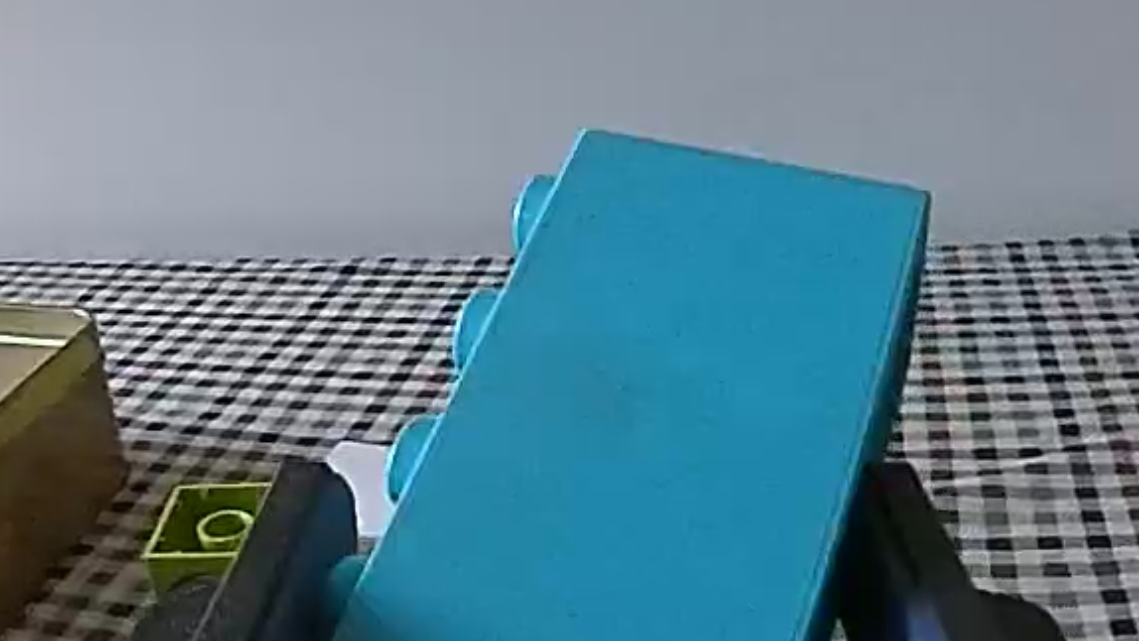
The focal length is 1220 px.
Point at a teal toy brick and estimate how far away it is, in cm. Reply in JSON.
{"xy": [600, 568], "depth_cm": 9.5}
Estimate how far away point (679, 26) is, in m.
0.49
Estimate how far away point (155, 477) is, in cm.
35.0
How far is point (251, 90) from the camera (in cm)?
52.5
